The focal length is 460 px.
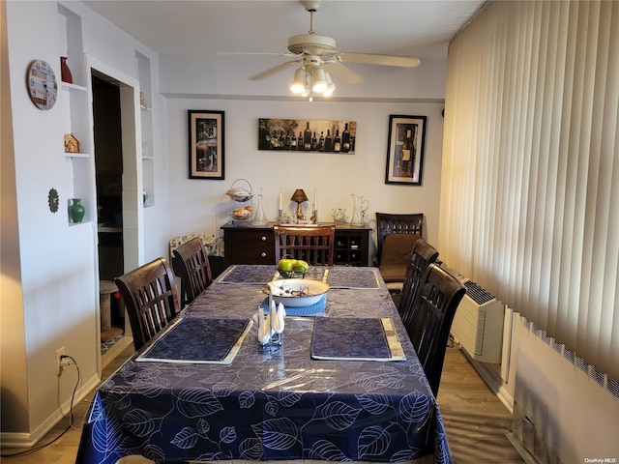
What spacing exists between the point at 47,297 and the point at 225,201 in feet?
7.53

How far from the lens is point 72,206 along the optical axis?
8.70 ft

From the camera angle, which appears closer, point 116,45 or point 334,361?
point 334,361

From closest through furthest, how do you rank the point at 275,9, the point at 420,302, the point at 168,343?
1. the point at 168,343
2. the point at 420,302
3. the point at 275,9

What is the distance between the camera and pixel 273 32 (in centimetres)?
337

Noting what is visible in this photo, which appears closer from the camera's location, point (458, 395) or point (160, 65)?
point (458, 395)

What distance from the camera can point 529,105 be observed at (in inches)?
86.2

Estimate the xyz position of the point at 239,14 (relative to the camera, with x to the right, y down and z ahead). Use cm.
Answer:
(-46, -144, 301)

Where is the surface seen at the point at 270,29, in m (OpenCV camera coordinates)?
(-0.28, -1.47, 3.30)

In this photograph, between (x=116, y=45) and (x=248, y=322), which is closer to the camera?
(x=248, y=322)

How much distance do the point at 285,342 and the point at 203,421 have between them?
0.44m

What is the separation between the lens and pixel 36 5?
7.38ft

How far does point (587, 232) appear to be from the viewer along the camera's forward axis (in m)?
1.68

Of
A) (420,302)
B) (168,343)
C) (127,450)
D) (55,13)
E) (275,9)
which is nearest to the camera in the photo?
(127,450)

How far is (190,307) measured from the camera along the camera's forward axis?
199 cm

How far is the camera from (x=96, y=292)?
9.72 ft

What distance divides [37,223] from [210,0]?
164 centimetres

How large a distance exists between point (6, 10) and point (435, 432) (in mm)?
2430

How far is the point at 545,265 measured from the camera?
1.98m

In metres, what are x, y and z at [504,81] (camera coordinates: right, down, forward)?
(1.07, -0.83, 2.50)

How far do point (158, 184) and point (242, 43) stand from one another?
4.92 feet

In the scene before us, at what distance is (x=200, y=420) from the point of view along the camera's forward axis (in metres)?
1.24

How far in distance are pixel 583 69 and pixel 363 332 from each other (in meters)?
1.29
